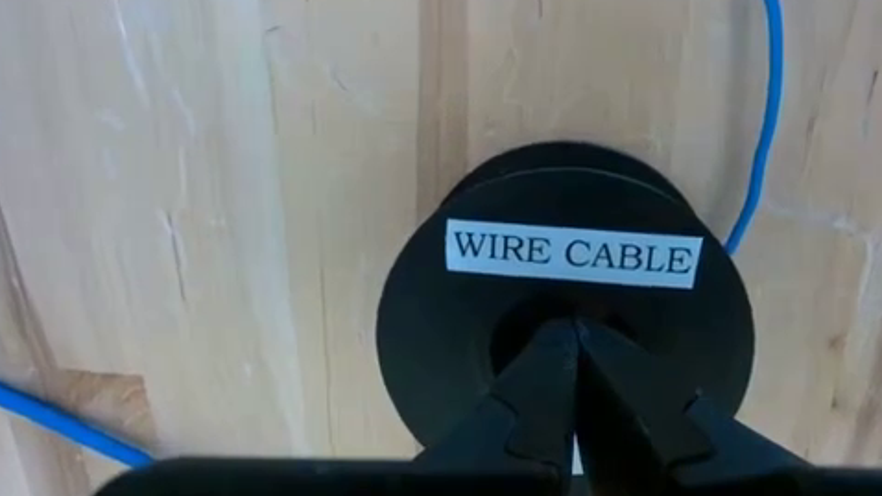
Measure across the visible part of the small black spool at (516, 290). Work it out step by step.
True span ≈ 6.7 cm
Endpoints: (378, 306), (735, 267)
Apparent span = √((735 − 378)² + (306 − 267)²) = 359 px
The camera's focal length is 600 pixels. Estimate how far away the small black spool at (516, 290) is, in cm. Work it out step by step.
Distance = focal length × true span / apparent span = 600 × 6.7 / 359 = 11.2 cm
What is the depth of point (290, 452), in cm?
16.0
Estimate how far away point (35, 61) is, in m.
0.13
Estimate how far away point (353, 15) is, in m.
0.12
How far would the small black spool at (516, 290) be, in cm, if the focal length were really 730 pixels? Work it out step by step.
Distance = focal length × true span / apparent span = 730 × 6.7 / 359 = 13.6 cm
